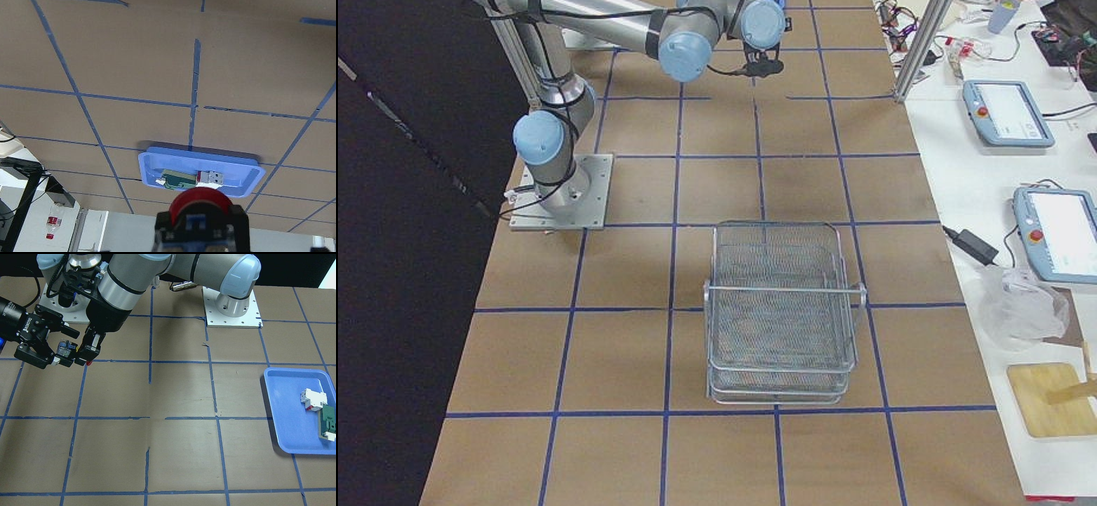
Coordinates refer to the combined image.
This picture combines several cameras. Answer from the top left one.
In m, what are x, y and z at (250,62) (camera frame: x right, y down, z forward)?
(0.132, -0.101, 0.521)

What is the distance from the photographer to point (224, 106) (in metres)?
0.64

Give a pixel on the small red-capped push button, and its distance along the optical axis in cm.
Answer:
(199, 241), 14.6 cm

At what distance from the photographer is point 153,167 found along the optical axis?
3.139ft

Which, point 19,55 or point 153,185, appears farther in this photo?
point 153,185

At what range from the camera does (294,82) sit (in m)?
0.54

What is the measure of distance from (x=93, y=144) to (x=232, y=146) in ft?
1.22

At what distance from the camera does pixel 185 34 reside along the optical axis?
0.49m

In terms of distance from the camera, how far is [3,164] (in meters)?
1.30

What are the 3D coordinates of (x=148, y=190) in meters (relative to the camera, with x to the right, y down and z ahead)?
(-0.069, 0.227, 1.153)

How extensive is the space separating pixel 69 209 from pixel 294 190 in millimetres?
1099

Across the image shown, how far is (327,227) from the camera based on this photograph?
1.23 metres

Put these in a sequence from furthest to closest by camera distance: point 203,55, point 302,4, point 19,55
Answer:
point 19,55 > point 203,55 > point 302,4

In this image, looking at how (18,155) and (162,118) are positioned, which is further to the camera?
(18,155)

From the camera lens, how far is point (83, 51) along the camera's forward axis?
561 millimetres

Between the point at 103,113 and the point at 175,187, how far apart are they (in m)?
0.36

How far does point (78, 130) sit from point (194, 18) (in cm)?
47.2

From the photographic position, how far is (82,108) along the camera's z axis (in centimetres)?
72.9
